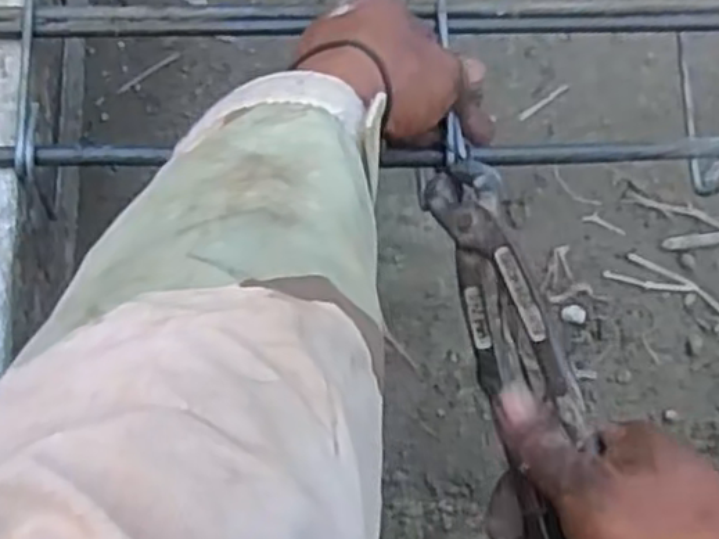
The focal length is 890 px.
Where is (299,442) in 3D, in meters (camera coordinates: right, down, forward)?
(-0.015, 0.041, 0.216)

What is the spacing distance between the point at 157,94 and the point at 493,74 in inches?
10.18

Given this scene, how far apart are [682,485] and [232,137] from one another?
0.203 meters

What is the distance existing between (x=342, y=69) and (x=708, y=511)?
204 millimetres

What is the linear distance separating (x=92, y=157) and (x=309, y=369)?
0.241 m

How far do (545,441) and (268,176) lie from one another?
16.5cm

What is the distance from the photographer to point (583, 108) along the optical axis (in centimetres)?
71.6

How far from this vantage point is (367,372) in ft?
0.896

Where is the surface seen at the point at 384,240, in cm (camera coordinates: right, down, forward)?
(1.6, -2.1, 66.1)

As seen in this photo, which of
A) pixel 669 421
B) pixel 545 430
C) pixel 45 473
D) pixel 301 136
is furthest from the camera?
pixel 669 421

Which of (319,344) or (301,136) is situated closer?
(319,344)

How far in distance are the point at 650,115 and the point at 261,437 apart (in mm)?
600

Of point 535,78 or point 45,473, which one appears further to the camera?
point 535,78

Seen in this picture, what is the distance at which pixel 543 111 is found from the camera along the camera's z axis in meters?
0.705

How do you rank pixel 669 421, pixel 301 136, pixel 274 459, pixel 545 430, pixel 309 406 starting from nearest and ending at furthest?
1. pixel 274 459
2. pixel 309 406
3. pixel 301 136
4. pixel 545 430
5. pixel 669 421

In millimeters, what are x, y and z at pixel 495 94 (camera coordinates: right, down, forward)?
(101, -134, 709)

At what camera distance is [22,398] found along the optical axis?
0.211m

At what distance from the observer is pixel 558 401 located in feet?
1.297

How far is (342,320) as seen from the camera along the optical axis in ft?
0.851

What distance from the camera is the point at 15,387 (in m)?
0.217

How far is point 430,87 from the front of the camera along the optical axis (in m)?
0.389

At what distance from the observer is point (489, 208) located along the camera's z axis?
0.443m
